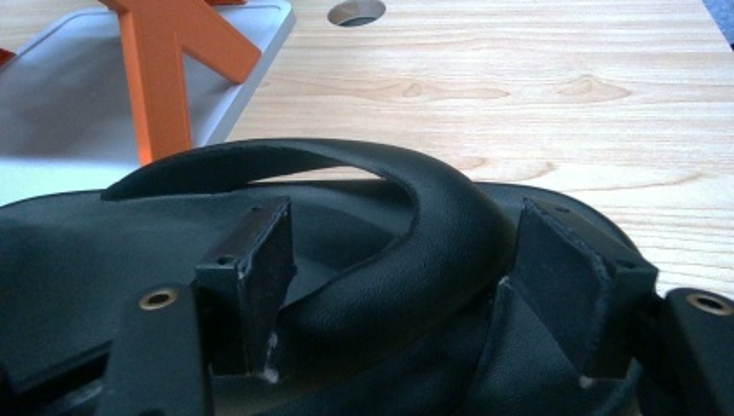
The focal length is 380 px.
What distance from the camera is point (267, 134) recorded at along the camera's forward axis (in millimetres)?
235

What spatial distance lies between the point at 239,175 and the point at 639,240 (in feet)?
0.568

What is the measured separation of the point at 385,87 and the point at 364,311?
0.198m

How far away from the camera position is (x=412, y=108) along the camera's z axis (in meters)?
0.233

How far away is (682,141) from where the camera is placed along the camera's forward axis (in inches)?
7.52

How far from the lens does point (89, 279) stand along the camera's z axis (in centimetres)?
15.2

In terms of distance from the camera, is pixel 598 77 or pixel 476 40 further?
pixel 476 40

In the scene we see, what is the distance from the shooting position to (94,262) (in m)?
0.157

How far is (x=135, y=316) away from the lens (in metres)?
0.060

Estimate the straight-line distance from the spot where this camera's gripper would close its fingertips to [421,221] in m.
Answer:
0.024

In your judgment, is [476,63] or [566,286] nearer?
[566,286]

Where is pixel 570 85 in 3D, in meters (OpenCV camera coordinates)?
(0.124, -0.074, 0.228)

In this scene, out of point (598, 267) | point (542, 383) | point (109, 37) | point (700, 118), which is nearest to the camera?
point (598, 267)

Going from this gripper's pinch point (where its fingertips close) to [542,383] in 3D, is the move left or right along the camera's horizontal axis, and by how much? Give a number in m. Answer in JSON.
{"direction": "right", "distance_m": 0.036}

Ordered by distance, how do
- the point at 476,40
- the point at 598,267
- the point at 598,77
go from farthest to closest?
the point at 476,40 > the point at 598,77 > the point at 598,267

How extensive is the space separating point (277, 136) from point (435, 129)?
9.6cm

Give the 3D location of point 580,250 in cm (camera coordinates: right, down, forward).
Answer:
(4.2, 0.8, 7.3)

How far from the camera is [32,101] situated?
0.282 m

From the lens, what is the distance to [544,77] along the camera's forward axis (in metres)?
0.235

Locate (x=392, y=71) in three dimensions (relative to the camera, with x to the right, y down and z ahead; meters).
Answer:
(0.018, -0.094, 0.260)

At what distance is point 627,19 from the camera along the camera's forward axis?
263mm

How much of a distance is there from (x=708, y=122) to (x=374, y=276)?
0.721ft

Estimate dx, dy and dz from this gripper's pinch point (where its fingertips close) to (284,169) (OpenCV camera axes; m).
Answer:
(-0.038, -0.021, 0.024)

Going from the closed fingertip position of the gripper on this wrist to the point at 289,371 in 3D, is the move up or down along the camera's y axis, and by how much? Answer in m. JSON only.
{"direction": "down", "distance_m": 0.028}

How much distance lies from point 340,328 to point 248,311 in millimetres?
20

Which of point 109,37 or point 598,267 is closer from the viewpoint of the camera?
point 598,267

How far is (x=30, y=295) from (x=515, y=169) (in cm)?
22.4
